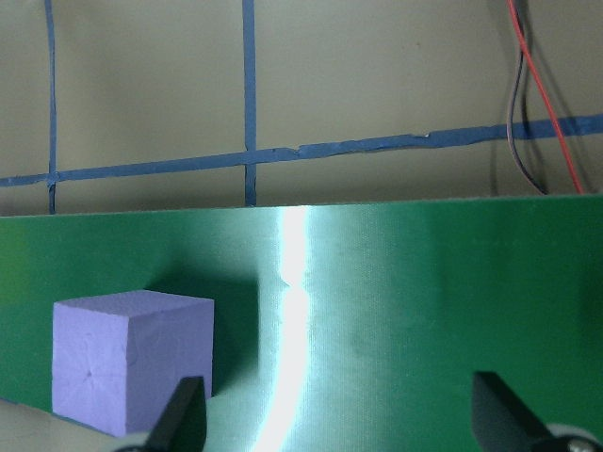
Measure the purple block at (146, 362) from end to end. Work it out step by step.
Real size ~ 8.0 cm
Edge pixels: (53, 361), (211, 364)
Size in the image = sqrt((211 - 53)**2 + (364 - 361)**2) = 158 px
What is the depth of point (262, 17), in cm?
31.7
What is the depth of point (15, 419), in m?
0.464
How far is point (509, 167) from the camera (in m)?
0.242
